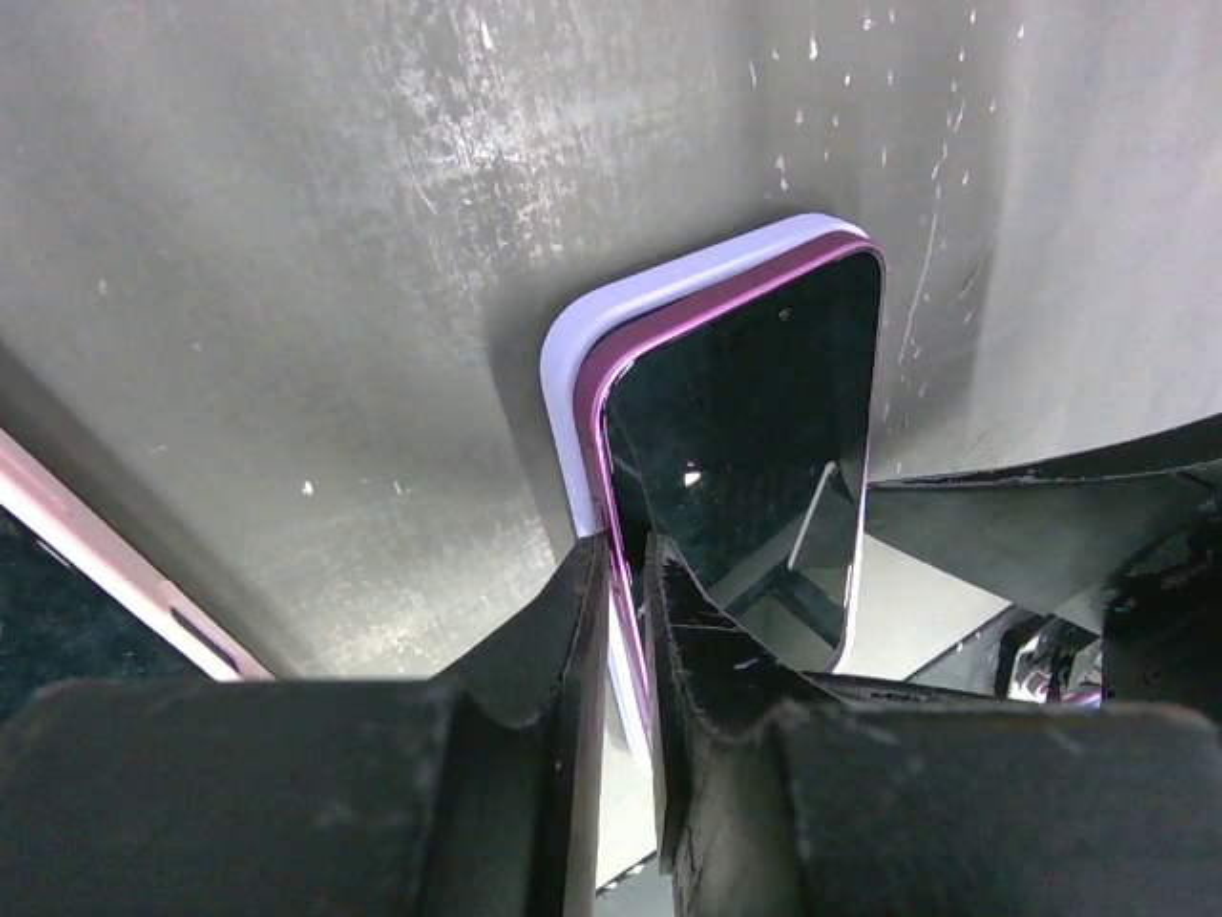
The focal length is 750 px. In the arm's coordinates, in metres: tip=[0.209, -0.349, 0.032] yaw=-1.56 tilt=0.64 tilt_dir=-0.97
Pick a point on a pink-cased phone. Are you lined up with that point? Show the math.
Pink-cased phone: at (35, 495)
Spot straight below the gripper: (579, 509)
Error right in the image ≈ -0.087 m
Error up in the image ≈ 0.039 m
Image right, in the arm's axes = (cos(yaw), sin(yaw)) = (cos(-1.56), sin(-1.56)) = (0.011, -1.000)
Image up, in the arm's axes = (-sin(yaw), cos(yaw)) = (1.000, 0.011)
Move = error right × image right + error up × image up = -0.087 × (0.011, -1.000) + 0.039 × (1.000, 0.011) = (0.038, 0.087) m
Goal = tip + move = (0.209, -0.349) + (0.038, 0.087) = (0.247, -0.262) m
Length of the move = √(0.038² + 0.087²) = 0.095 m
Lined up (within 0.02 m)? 0.095 ≥ 0.02, so no
